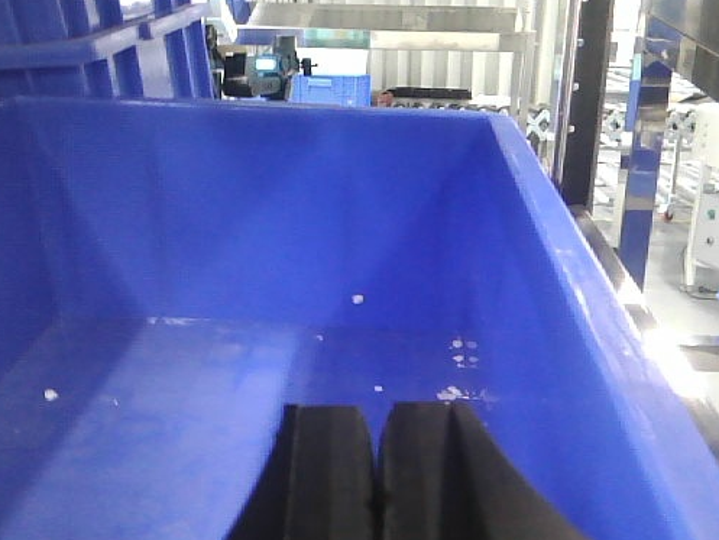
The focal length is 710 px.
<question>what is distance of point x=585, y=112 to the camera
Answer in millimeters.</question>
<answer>827mm</answer>
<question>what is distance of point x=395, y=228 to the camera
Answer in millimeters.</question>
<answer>513mm</answer>
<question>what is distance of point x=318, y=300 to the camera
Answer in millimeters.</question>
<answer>537mm</answer>
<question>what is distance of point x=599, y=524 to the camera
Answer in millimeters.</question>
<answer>207mm</answer>
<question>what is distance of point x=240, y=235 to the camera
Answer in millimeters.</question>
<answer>521mm</answer>
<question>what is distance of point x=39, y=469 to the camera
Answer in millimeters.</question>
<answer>401mm</answer>
